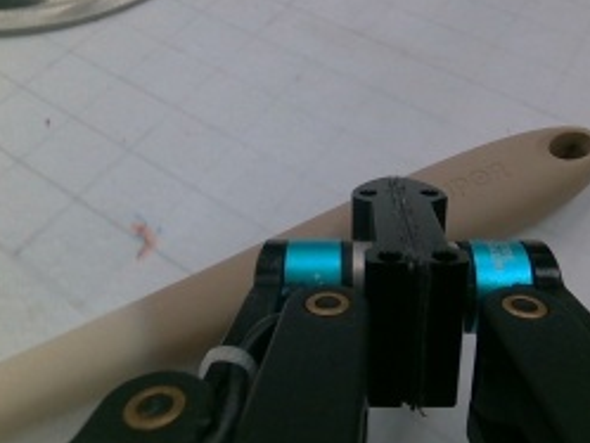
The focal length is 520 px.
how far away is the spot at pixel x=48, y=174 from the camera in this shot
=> 0.149 meters
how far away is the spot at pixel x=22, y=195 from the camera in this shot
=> 0.145 meters
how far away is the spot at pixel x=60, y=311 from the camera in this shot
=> 0.127 meters
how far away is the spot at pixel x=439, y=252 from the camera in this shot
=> 0.075 meters
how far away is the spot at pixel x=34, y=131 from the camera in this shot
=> 0.158 meters
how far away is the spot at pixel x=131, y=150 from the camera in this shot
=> 0.151 meters
